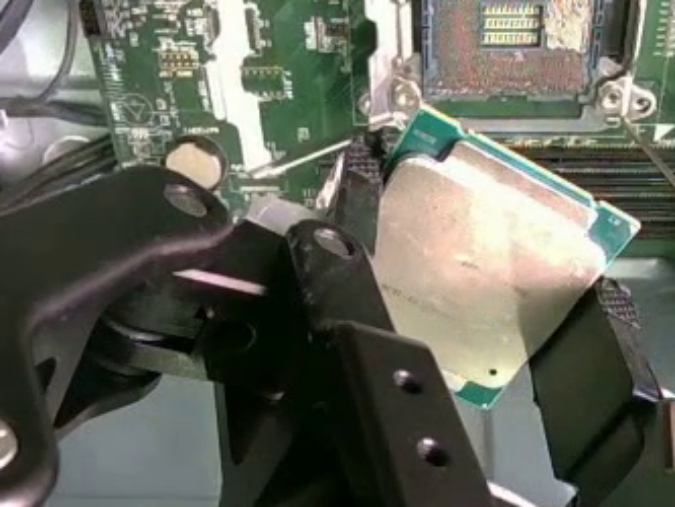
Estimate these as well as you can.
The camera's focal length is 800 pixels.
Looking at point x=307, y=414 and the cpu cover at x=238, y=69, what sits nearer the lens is point x=307, y=414.
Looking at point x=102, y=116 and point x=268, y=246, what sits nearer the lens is point x=268, y=246.
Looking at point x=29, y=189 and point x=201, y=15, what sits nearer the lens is point x=201, y=15.
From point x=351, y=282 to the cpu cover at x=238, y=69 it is 19.1 centimetres.
